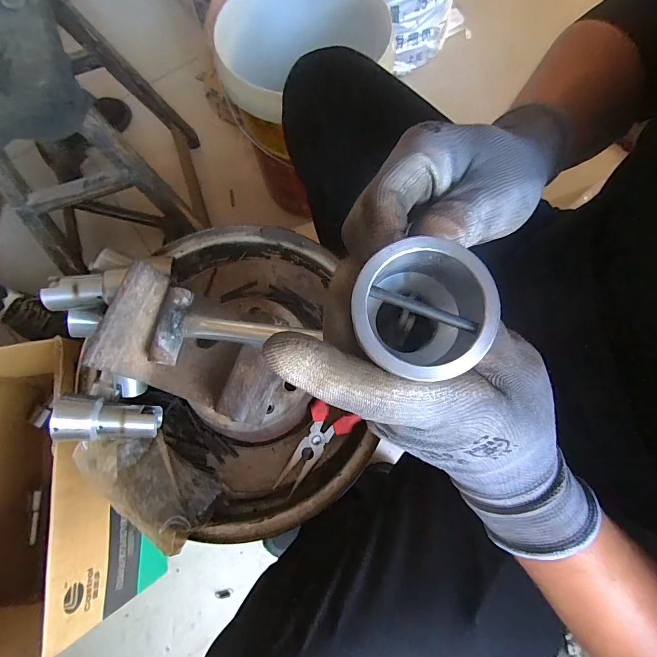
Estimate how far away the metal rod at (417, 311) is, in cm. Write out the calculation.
Edge pixels: (370, 289), (477, 331)
Physical span ≈ 4.0 cm
Span in pixels = √((477 - 370)² + (331 - 289)²) = 115 px
Focal length ≈ 370 px
Depth = focal length · physical span / span in pixels = 370 · 4.0 / 115 = 12.9 cm
